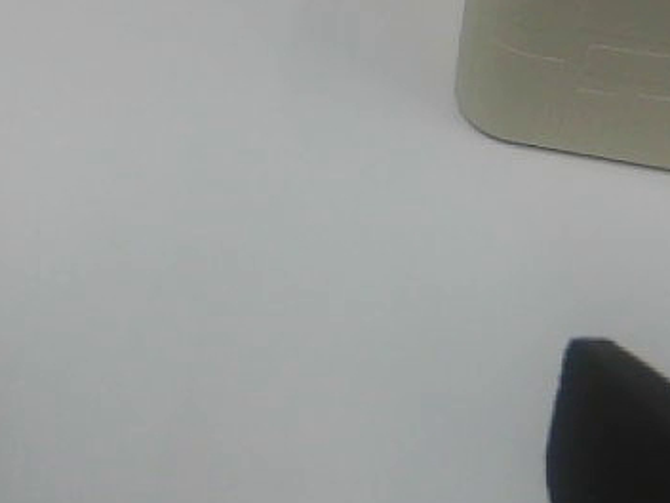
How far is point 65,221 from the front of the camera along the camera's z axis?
43.3 centimetres

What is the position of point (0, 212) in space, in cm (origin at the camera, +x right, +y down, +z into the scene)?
(-15.5, -1.8, 43.3)

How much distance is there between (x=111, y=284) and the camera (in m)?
0.42

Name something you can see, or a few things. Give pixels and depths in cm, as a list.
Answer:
- beige bin (669, 23): 39.4 cm

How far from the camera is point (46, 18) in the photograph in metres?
0.51

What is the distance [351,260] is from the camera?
0.44 m

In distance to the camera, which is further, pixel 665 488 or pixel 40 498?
pixel 40 498

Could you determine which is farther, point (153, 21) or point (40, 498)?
point (153, 21)

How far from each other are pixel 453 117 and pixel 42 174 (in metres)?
0.21

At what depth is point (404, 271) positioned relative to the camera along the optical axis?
0.43 m

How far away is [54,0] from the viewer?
51.7 cm

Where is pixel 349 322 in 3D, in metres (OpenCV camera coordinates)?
(0.006, 0.031, 0.417)

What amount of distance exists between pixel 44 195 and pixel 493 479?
9.22 inches

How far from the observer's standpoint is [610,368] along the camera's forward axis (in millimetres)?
112

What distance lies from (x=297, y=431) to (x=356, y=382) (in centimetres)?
3.3

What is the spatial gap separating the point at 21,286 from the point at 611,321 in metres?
0.26

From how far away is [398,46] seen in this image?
1.700ft

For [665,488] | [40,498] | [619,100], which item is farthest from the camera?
[619,100]
